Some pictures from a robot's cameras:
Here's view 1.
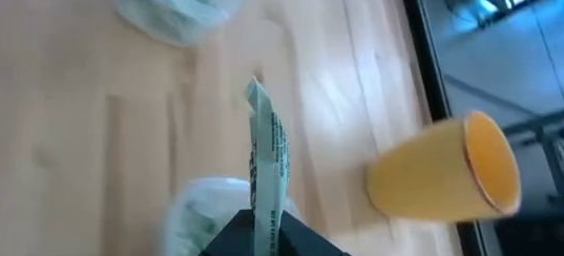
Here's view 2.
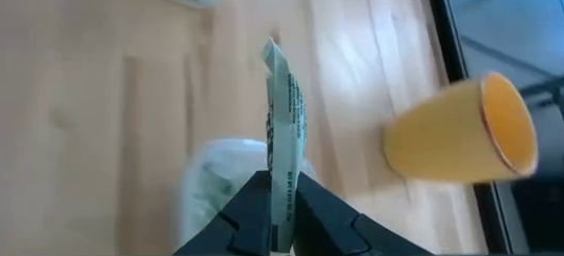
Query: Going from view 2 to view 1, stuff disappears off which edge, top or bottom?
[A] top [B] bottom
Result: [B] bottom
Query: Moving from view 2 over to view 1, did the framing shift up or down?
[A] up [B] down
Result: [A] up
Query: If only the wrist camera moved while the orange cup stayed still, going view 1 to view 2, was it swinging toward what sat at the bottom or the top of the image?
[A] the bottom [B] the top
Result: [A] the bottom
